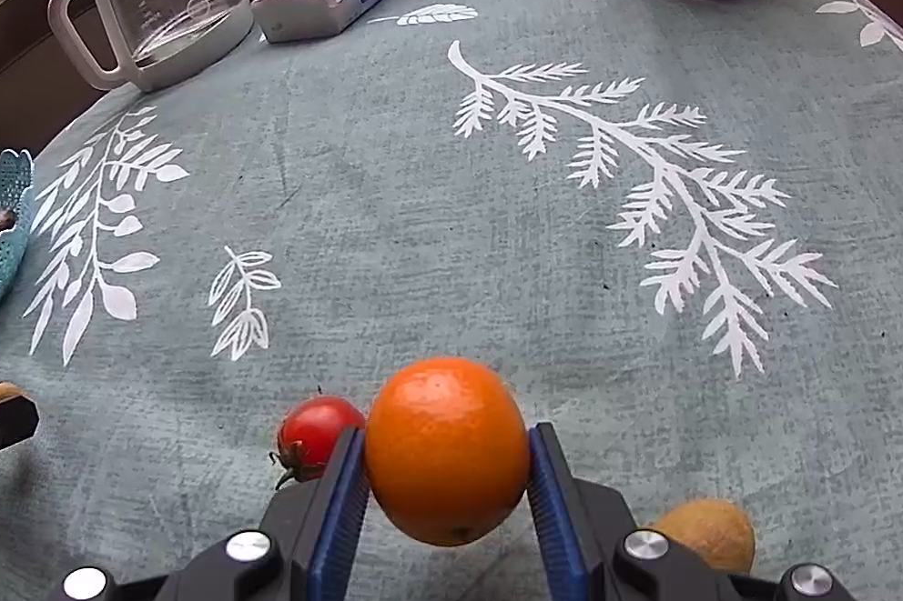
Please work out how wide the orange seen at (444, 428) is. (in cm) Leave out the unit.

3.3

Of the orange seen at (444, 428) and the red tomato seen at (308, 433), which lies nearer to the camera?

orange

